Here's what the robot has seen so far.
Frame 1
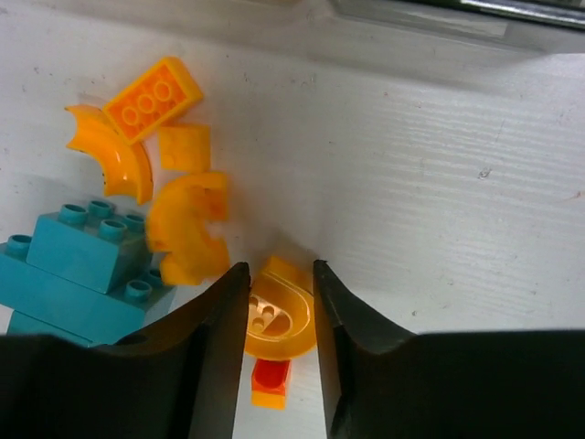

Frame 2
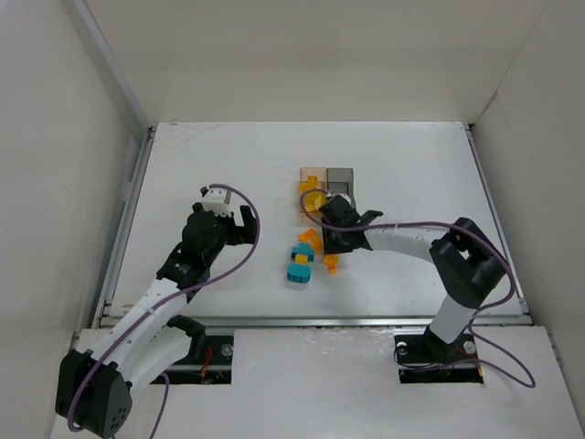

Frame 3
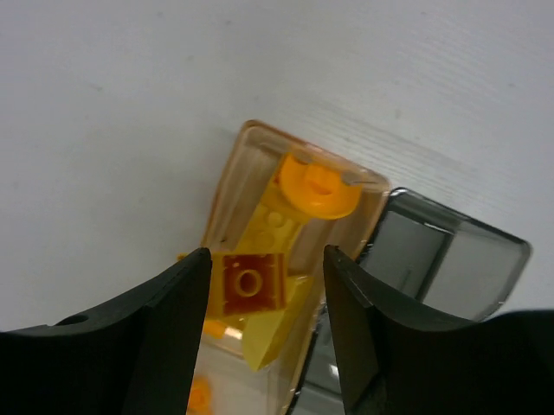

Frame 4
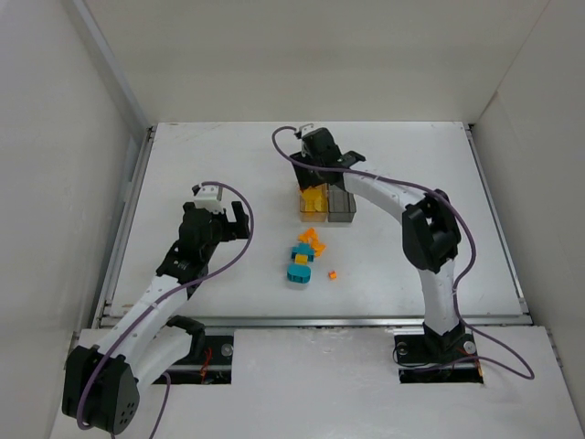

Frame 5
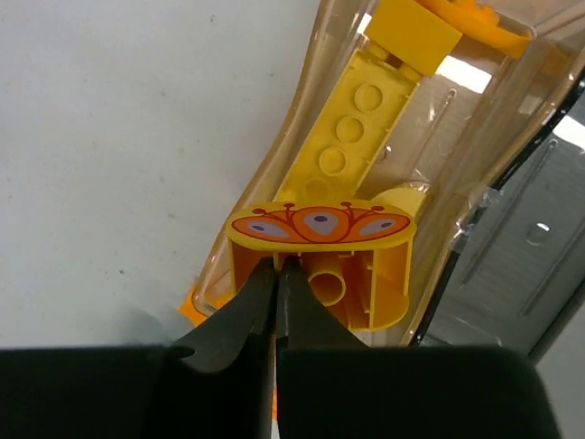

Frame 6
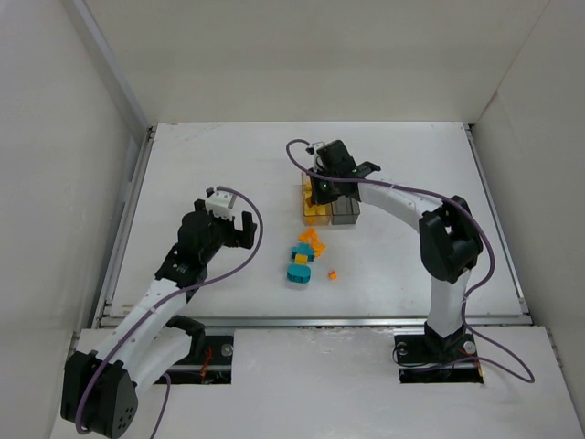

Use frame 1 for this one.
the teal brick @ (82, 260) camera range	12.9cm
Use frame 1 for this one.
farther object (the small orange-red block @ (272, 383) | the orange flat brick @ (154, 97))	the small orange-red block
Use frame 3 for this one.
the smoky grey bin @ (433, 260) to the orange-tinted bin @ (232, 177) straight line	15.2cm
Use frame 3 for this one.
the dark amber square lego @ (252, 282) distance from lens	17.2cm
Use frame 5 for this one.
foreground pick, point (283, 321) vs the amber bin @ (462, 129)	point (283, 321)
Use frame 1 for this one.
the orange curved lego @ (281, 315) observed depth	15.2cm
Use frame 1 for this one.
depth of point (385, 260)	14.6cm
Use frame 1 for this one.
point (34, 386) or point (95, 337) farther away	point (95, 337)
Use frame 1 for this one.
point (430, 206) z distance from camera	13.4cm
